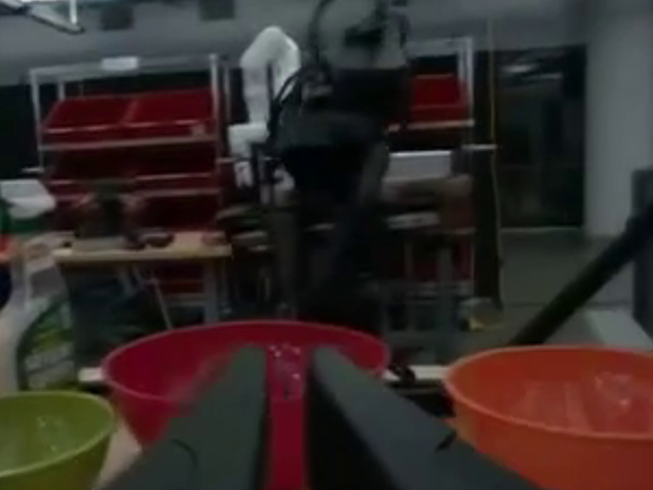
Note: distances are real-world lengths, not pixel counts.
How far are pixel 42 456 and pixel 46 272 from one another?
0.203 meters

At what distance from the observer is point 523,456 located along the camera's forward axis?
52.3 centimetres

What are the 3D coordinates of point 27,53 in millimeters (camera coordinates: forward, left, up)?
(5008, 2215, 1416)

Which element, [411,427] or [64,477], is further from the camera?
[64,477]

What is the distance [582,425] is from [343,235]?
11.52 inches

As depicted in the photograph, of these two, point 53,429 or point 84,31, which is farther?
point 84,31

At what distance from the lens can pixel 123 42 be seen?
16.688ft

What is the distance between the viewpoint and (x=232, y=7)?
5.155m

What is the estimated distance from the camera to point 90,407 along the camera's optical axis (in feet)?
1.973

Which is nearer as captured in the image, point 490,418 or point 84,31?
point 490,418

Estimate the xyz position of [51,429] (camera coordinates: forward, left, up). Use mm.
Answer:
(611, 249, -167)

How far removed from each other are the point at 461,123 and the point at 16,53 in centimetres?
332.5

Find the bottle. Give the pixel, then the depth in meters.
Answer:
(33,316), 0.698 meters

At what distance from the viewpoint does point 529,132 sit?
204.91 inches

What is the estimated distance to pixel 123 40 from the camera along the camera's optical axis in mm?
5085

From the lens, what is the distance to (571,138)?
17.201ft

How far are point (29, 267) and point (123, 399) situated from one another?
23.4 cm

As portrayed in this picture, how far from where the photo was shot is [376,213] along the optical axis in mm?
551
